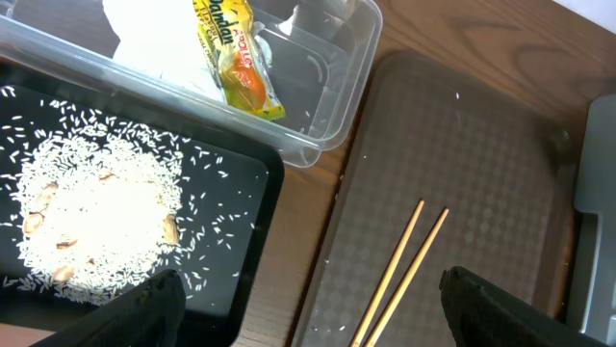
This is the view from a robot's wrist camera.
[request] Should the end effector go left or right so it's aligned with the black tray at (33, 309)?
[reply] For the black tray at (33, 309), it's left.
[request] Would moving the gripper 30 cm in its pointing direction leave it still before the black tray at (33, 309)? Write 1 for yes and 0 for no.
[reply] 0
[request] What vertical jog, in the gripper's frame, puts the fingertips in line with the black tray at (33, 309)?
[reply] It's 14.5 cm down.
